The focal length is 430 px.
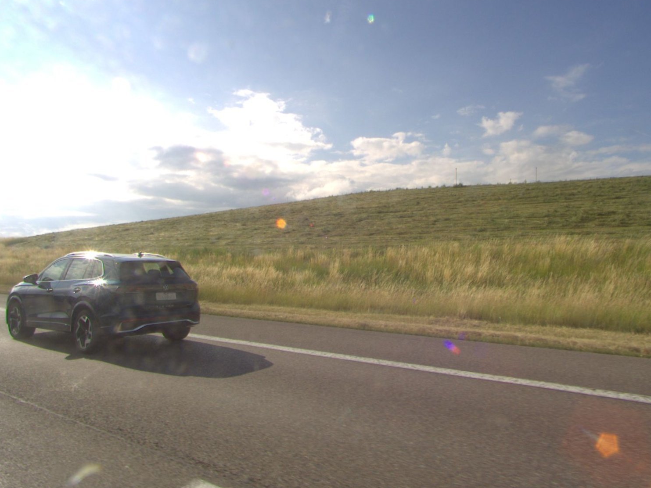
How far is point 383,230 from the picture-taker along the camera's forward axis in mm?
41591

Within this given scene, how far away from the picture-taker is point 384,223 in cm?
4567

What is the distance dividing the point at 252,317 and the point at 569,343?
806 cm

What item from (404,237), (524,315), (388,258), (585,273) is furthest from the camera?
(404,237)

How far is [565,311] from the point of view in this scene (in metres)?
10.3

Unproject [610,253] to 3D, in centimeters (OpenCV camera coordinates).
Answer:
(1431, 43, 2056)

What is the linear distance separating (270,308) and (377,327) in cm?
554

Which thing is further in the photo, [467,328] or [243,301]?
[243,301]

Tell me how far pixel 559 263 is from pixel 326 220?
38.5 metres

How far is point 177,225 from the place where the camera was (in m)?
77.1

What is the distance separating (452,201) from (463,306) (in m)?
48.9

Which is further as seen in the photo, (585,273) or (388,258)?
(388,258)

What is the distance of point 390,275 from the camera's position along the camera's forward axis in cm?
2194

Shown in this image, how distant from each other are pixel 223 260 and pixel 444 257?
15.3 m

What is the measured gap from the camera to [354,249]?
102 ft

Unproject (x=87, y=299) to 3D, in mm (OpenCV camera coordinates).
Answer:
(-3879, 870, 7351)

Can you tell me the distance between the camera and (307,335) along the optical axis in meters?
9.08

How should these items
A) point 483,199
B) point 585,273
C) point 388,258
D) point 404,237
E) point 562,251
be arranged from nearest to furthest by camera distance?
point 585,273 → point 562,251 → point 388,258 → point 404,237 → point 483,199

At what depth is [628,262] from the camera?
1927cm

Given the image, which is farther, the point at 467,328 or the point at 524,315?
the point at 524,315

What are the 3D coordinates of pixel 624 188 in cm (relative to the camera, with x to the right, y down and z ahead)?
(3554, -637, 4895)

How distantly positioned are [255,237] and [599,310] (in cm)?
4110

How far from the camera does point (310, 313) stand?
43.9 feet
